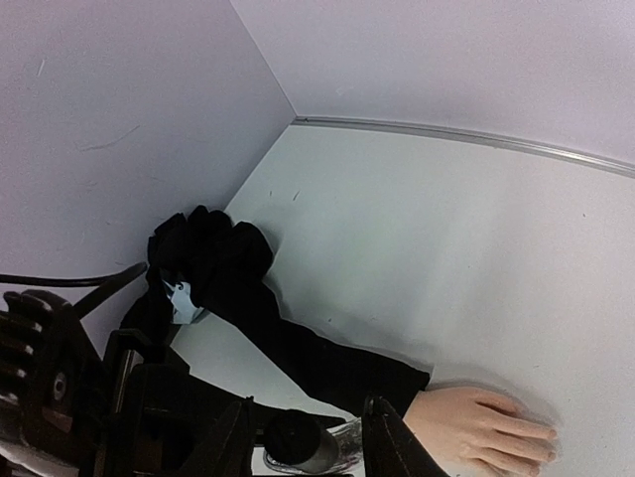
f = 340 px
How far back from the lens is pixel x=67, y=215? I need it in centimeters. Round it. 47 centimeters.
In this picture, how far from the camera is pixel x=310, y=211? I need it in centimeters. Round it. 60 centimeters.
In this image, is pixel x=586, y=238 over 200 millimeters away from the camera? Yep.
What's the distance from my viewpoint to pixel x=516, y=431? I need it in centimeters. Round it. 27 centimeters.
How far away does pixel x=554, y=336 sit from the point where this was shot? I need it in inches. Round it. 13 inches.
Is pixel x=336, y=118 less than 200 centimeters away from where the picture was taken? Yep.
